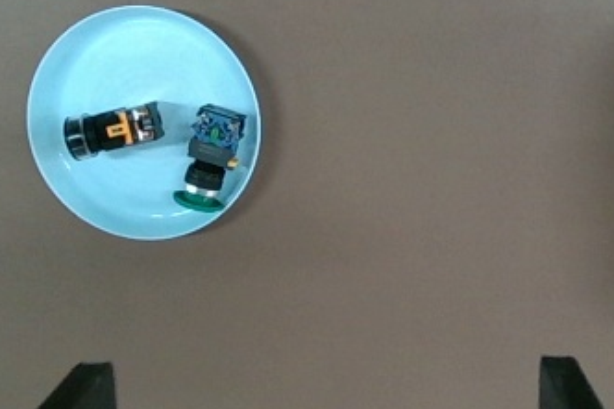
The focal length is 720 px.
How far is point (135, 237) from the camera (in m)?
0.569
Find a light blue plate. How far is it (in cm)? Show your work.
Location: (132, 56)
Edges: (64, 203), (223, 43)
Size in the image = √((223 - 64)² + (203 - 43)²) = 226 px
Real size ≈ 18.4 cm
Depth = focal length · real size / size in the image = 720 · 18.4 / 226 = 58.6 cm
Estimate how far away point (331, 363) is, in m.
0.596
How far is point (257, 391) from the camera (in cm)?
60.2
